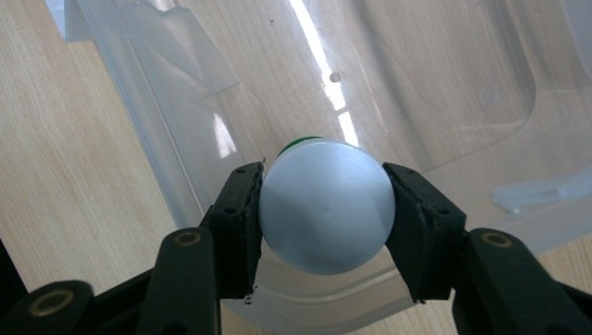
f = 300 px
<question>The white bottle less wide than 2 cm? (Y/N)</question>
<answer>N</answer>
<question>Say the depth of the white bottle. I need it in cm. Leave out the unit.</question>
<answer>7.9</answer>
